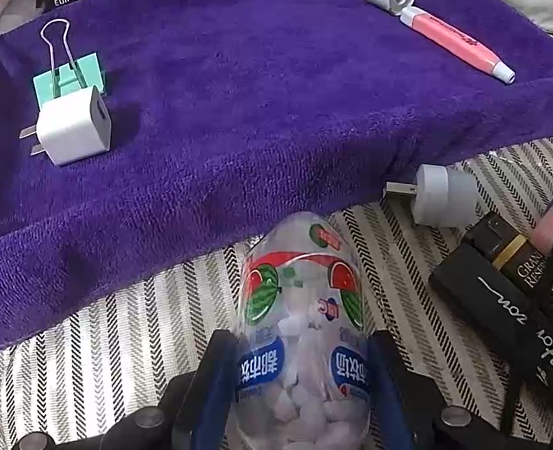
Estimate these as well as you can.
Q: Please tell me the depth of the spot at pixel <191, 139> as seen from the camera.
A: approximately 6.9 in
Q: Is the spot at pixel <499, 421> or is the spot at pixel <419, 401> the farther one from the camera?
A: the spot at pixel <499, 421>
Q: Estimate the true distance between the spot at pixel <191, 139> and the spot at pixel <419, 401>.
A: approximately 5.7 in
